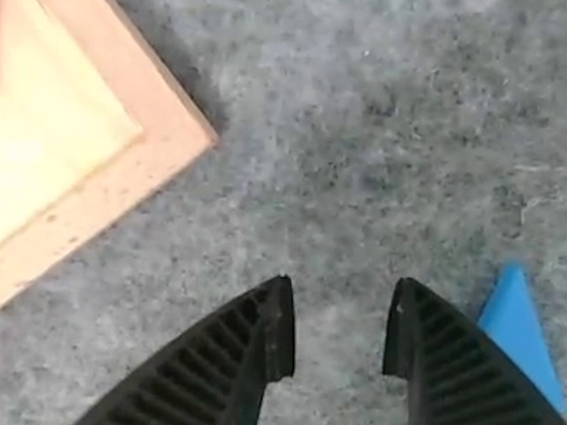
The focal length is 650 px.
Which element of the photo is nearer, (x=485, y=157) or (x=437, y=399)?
(x=437, y=399)

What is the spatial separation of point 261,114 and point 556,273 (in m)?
0.07

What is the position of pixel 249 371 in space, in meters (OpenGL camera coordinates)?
(-0.005, -0.025, -0.106)

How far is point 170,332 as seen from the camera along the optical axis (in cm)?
15.1

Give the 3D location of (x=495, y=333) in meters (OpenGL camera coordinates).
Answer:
(0.046, -0.026, -0.139)

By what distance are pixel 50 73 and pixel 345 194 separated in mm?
68

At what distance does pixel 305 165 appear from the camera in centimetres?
14.3

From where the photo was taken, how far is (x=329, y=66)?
0.455ft

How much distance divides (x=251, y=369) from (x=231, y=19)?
7.3 cm

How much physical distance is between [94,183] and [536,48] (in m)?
0.10

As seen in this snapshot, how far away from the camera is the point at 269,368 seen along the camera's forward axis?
4.64 inches

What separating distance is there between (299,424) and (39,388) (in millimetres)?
60

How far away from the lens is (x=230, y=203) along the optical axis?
0.475 ft

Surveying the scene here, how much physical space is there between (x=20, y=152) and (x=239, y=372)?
7.5cm

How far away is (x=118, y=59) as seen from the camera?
13.4 cm

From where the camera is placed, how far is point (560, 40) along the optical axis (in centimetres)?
13.6

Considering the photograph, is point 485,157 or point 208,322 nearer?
point 208,322

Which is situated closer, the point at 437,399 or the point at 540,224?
the point at 437,399

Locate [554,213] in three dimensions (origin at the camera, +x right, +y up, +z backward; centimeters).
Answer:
(6.1, 0.0, -14.3)

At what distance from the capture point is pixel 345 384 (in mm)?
151

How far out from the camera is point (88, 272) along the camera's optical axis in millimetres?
149
